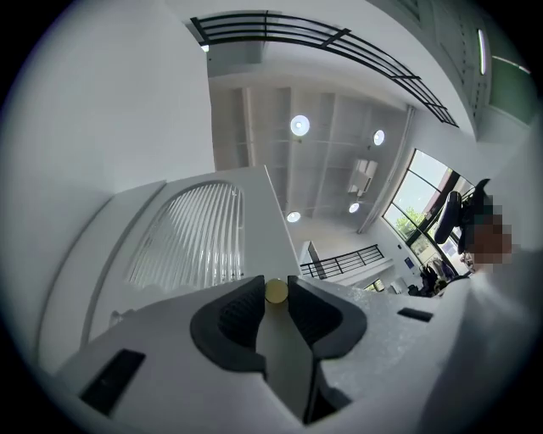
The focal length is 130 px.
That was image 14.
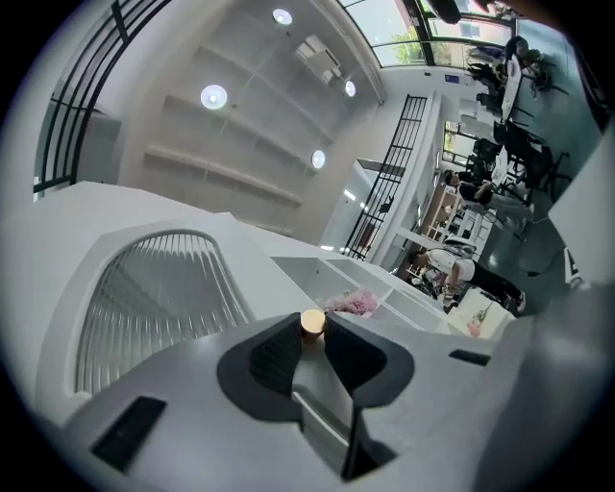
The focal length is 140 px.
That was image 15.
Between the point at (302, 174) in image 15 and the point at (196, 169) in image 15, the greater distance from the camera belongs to the point at (302, 174) in image 15.
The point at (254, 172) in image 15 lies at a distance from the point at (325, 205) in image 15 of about 294 centimetres.
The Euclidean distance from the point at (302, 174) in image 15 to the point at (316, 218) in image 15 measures 186 centimetres.
